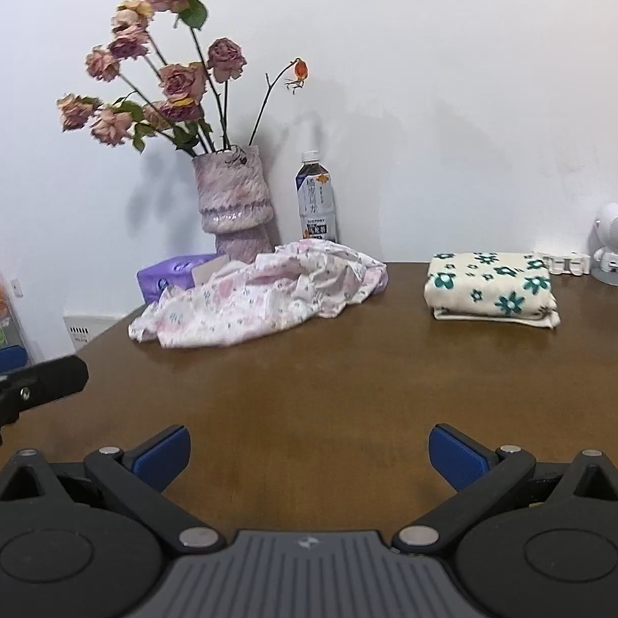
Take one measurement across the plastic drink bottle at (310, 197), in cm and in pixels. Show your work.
Actual size ~ 6.4 cm
Endpoints: (297, 199), (334, 194)
Apparent size = sqrt((334 - 297)**2 + (199 - 194)**2) = 37 px
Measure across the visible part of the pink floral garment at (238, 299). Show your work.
Actual size ~ 40.3 cm
Endpoints: (127, 330), (380, 261)
Apparent size = sqrt((380 - 127)**2 + (330 - 261)**2) = 262 px
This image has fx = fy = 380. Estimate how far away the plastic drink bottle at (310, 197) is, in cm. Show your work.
Distance = focal length * actual size / apparent size = 380 * 6.4 / 37 = 65.7 cm
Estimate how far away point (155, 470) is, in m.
0.10
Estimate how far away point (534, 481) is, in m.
0.07
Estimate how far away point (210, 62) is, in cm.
44.9
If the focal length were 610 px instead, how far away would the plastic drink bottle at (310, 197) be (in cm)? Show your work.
Distance = focal length * actual size / apparent size = 610 * 6.4 / 37 = 105.5 cm
